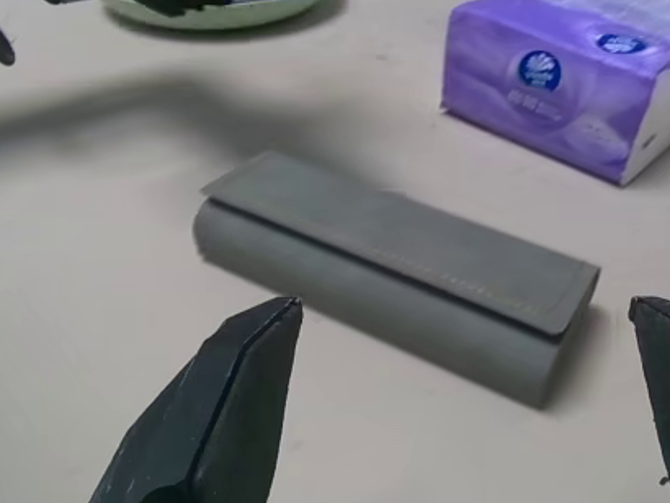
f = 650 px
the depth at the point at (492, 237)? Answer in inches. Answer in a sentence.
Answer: The camera is separated from the point at (492, 237) by 9.4 in.
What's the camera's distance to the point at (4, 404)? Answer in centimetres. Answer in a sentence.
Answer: The camera sees the point at (4, 404) at a depth of 21.6 cm.
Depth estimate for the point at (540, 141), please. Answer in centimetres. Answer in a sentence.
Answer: The distance from the camera to the point at (540, 141) is 33.4 cm.
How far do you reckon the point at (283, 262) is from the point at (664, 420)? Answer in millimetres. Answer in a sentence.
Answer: As the crow flies, the point at (283, 262) to the point at (664, 420) is 168 mm.
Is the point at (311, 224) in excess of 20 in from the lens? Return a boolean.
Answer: false
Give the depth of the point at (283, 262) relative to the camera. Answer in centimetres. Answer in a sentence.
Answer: The camera sees the point at (283, 262) at a depth of 25.2 cm.
